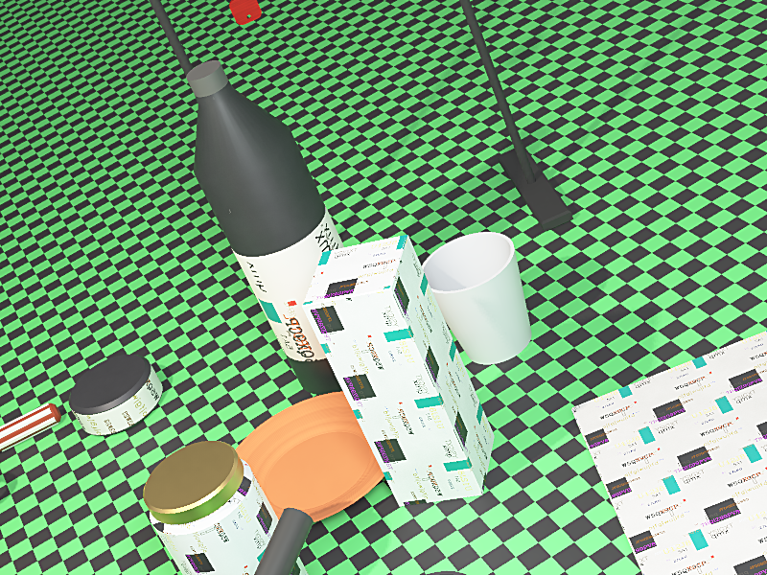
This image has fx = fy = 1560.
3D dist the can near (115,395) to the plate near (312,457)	0.24 metres
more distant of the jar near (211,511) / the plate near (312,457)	the plate
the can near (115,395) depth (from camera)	1.45 metres
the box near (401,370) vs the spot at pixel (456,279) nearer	the box near (401,370)
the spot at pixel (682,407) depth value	1.18 metres
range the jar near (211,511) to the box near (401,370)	0.17 metres
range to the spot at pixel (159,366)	1.53 metres
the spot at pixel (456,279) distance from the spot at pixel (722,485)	0.34 metres
